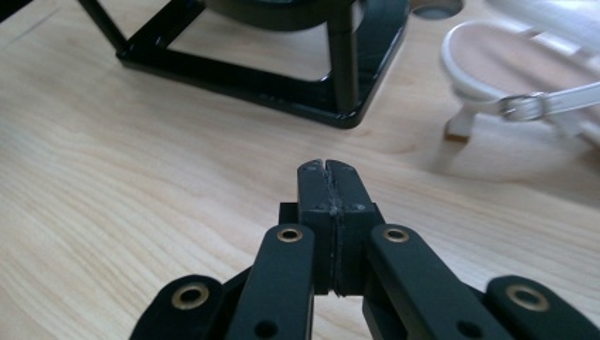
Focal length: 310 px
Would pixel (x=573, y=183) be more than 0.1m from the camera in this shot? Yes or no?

yes

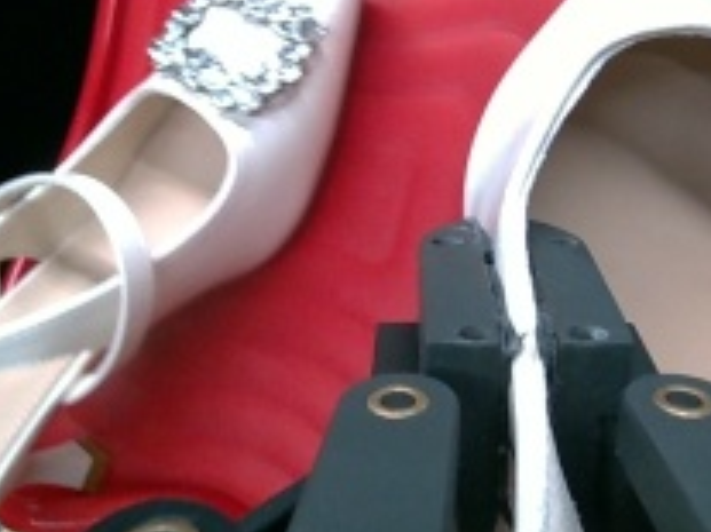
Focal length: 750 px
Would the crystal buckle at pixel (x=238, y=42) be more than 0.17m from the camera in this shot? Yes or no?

yes

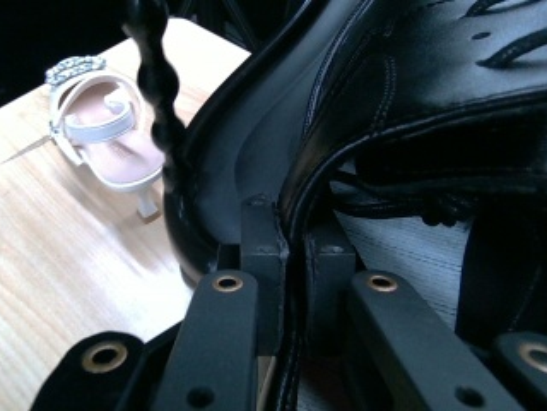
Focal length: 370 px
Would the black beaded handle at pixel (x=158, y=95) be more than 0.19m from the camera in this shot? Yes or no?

no

